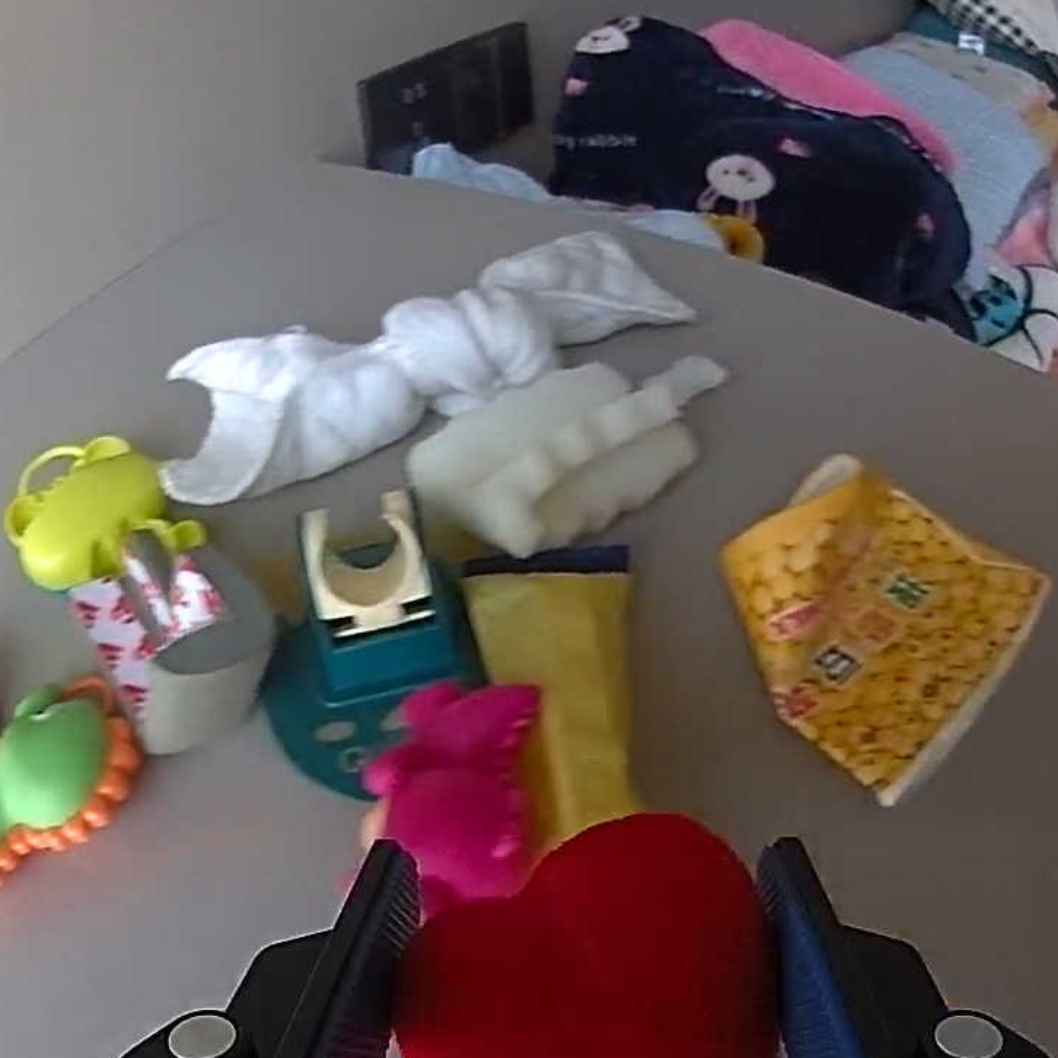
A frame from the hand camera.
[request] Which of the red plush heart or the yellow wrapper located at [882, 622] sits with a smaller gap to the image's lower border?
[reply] the red plush heart
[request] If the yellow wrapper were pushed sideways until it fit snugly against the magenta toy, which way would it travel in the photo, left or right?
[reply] left
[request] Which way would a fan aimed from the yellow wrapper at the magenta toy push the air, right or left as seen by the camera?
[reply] left
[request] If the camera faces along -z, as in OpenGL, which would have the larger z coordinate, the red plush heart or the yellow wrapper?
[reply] the red plush heart
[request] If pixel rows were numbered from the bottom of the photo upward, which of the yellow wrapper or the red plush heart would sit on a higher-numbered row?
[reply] the yellow wrapper
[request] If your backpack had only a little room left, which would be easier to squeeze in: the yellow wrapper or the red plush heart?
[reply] the red plush heart
